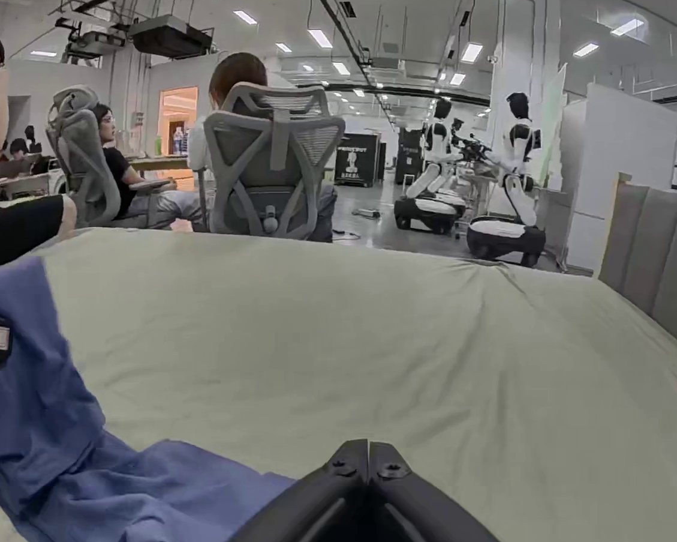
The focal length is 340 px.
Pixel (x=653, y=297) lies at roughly 638 millimetres from the camera.
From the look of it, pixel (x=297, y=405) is 381 millimetres from the camera.
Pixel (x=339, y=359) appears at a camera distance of 479 millimetres.
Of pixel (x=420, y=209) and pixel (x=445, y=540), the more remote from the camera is pixel (x=420, y=209).
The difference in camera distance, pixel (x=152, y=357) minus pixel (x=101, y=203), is -980 millimetres.
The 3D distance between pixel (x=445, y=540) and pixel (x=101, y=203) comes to 1869 millimetres.
